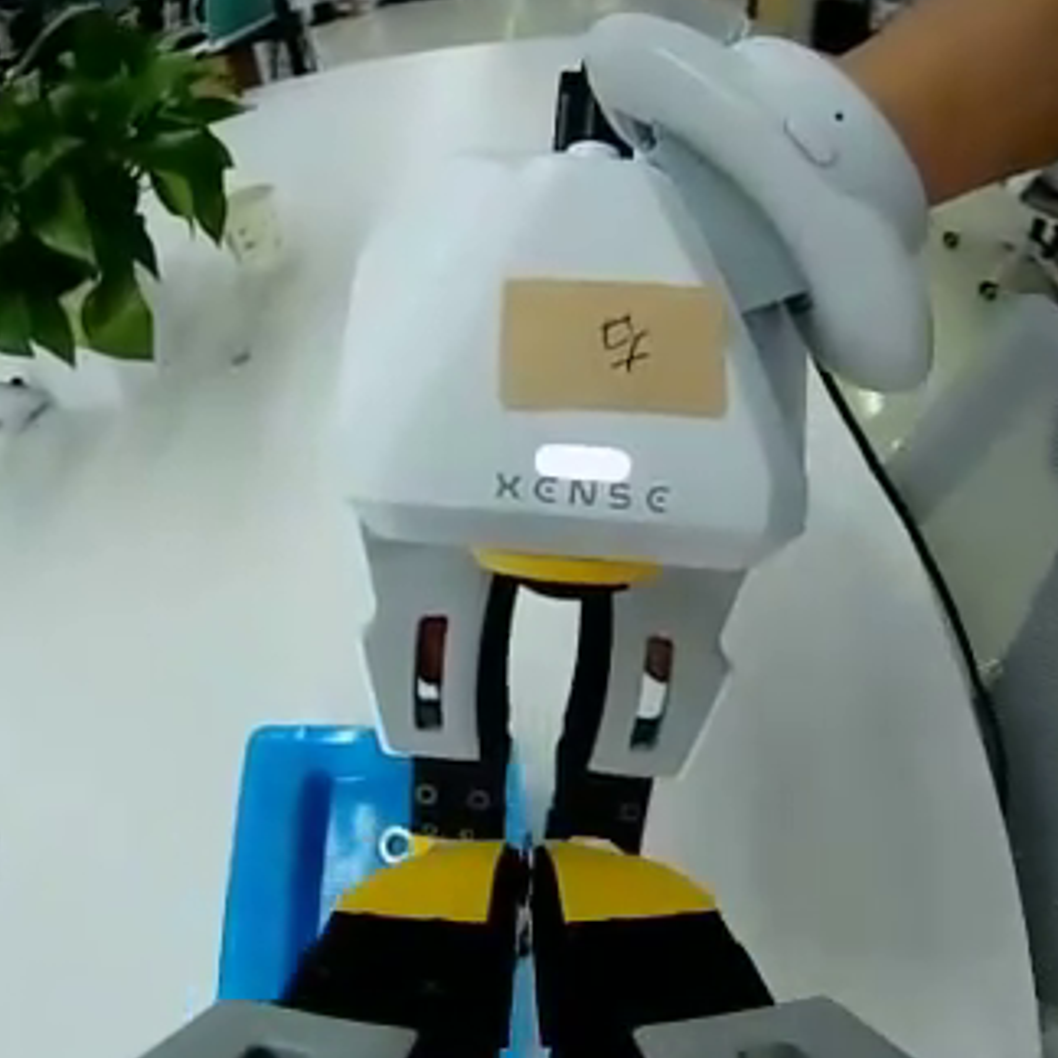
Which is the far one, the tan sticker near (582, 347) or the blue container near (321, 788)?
The blue container
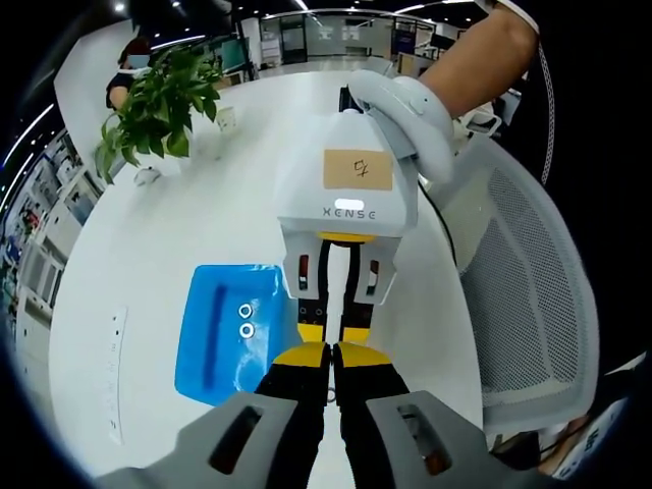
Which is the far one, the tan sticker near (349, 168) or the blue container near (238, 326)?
The blue container
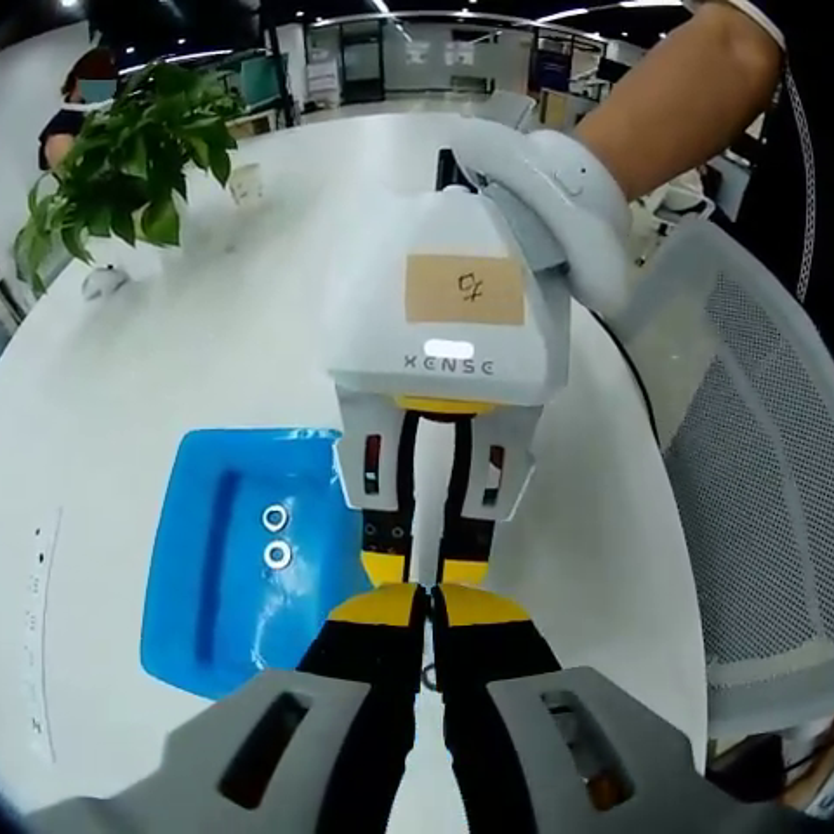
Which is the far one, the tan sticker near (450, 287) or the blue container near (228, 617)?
The blue container
